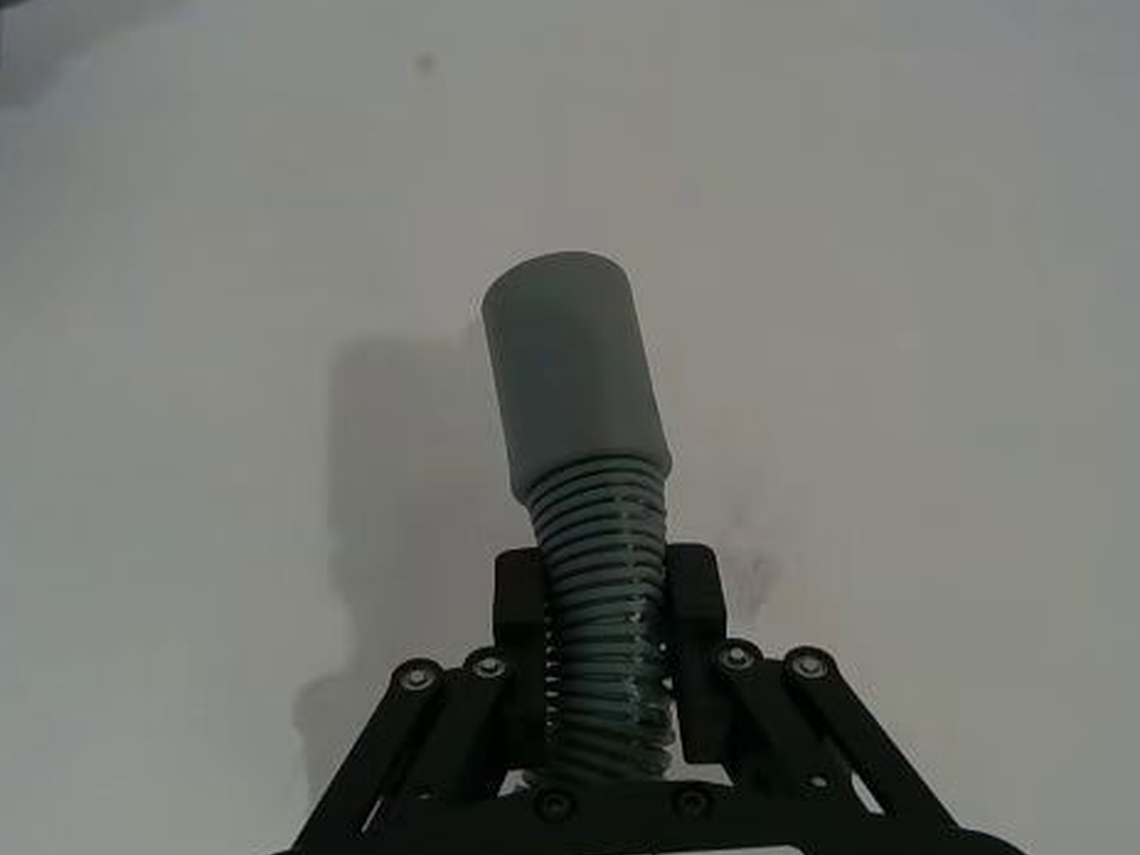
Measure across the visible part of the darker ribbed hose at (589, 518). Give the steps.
Physical size ≈ 2.2 cm
Edge pixels: (533, 526), (665, 509)
Apparent size = sqrt((665 - 533)^2 + (526 - 509)^2) = 133 px
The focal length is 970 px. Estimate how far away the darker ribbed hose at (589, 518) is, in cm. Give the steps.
Depth = focal length * physical size / apparent size = 970 * 2.2 / 133 = 16.0 cm
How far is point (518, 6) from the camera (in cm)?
21.7
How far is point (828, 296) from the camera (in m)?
0.190
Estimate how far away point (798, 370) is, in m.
0.185
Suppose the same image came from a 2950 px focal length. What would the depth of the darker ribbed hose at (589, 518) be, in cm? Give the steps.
Depth = focal length * physical size / apparent size = 2950 * 2.2 / 133 = 48.8 cm
